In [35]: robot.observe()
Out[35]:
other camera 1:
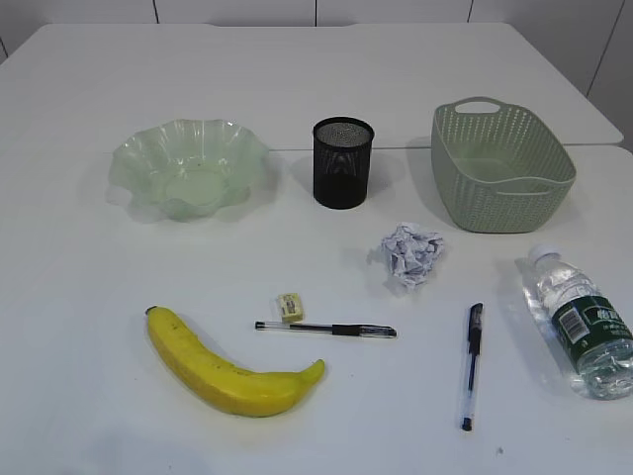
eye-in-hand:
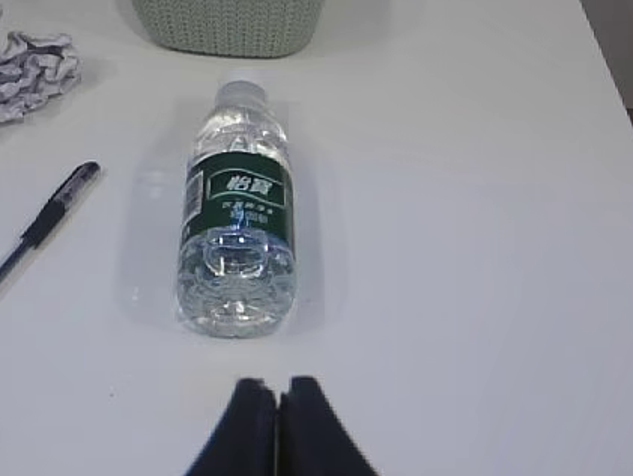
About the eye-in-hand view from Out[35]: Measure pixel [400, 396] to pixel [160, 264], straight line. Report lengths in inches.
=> 5.9 inches
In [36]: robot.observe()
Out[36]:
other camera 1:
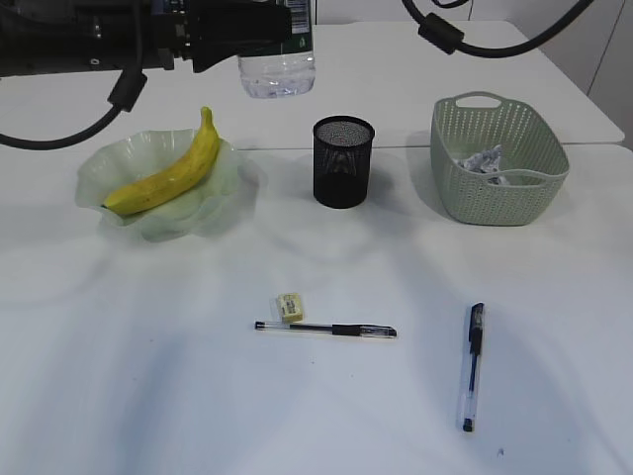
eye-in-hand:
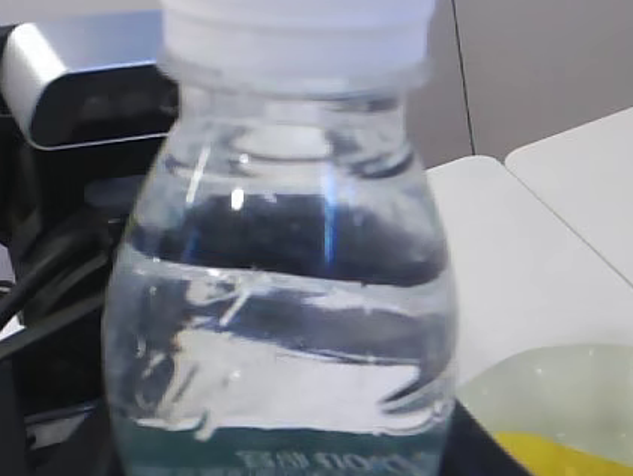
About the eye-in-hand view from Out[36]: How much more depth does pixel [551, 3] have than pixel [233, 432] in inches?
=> 48.7 inches
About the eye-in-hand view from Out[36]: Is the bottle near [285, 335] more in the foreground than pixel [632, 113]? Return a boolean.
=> True
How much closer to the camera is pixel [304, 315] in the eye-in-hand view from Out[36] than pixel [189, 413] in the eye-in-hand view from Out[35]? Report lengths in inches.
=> 10.8 inches
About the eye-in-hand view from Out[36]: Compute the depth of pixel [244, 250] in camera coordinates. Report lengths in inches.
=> 3.2 inches
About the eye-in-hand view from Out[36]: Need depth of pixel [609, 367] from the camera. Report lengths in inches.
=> 20.1 inches
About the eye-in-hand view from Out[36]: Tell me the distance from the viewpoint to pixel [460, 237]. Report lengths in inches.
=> 29.2 inches
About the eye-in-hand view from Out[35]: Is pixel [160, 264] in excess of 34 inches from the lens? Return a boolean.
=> False
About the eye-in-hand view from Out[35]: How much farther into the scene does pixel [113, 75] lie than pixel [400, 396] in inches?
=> 5.6 inches
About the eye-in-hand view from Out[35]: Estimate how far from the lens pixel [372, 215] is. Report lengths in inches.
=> 17.8 inches
